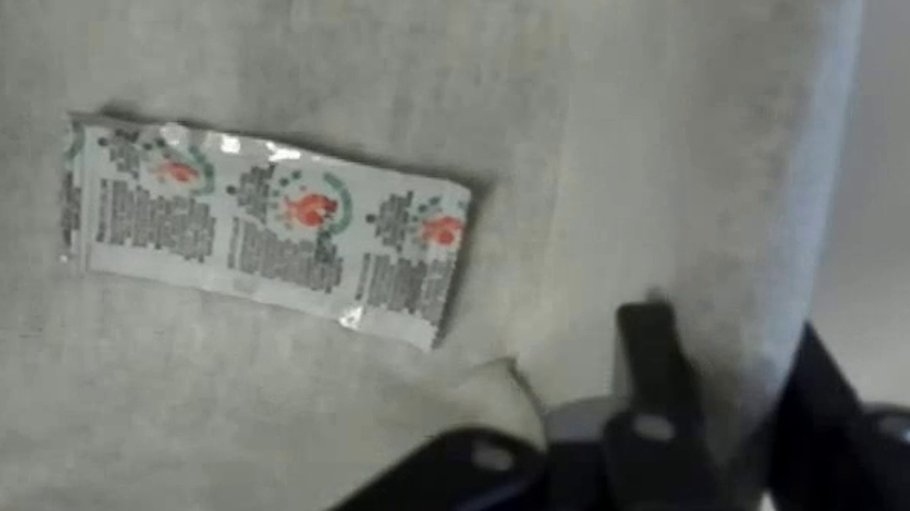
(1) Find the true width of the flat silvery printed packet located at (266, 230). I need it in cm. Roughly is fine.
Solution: Side to side, the width of the flat silvery printed packet located at (266, 230) is about 4 cm.
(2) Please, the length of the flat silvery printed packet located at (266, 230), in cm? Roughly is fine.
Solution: The physical length of the flat silvery printed packet located at (266, 230) comes to roughly 8 cm.
